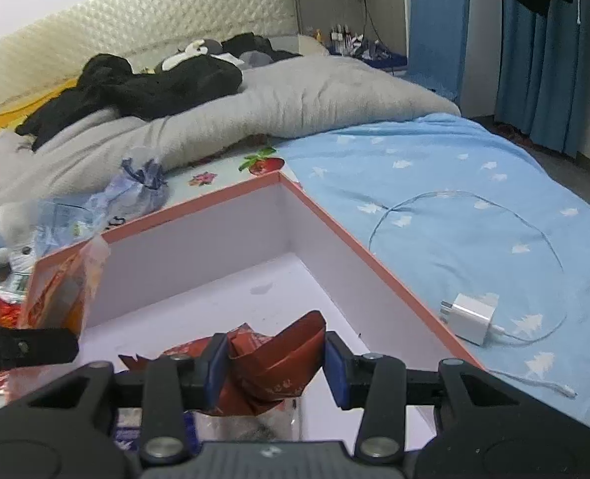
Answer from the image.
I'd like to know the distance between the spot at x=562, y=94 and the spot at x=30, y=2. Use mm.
They're about 2906 millimeters apart.

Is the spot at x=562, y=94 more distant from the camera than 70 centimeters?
yes

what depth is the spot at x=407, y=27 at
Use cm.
Close to 154.2 centimeters.

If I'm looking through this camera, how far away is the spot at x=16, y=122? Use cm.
About 130.1 centimeters from the camera.

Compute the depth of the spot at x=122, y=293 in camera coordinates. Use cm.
40.8 centimeters or so.

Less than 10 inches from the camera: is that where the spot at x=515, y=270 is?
no

